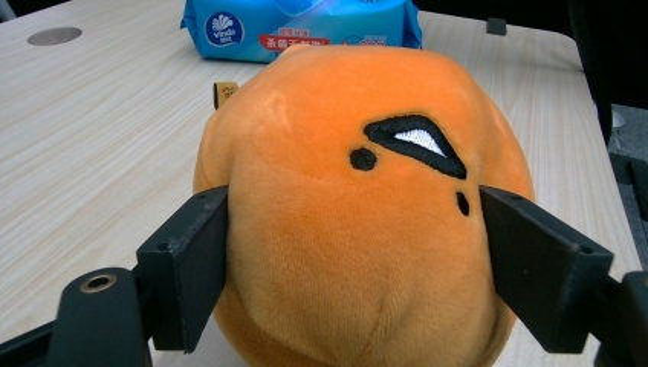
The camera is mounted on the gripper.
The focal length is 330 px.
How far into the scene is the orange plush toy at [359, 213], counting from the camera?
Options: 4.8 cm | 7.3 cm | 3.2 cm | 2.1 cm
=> 7.3 cm
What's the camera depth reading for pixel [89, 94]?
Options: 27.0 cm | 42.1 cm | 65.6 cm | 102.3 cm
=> 27.0 cm
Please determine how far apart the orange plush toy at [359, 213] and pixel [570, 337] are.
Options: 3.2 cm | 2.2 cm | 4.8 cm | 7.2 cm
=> 4.8 cm
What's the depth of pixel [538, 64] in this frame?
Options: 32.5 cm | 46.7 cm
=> 32.5 cm
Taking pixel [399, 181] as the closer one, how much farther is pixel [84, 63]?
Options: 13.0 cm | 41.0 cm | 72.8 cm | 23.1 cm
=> 23.1 cm
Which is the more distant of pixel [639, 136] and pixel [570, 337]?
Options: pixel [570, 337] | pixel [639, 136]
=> pixel [639, 136]
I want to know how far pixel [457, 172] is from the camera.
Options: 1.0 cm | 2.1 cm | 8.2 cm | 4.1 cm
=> 8.2 cm
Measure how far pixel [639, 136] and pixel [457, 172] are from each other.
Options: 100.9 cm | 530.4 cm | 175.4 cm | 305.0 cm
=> 175.4 cm
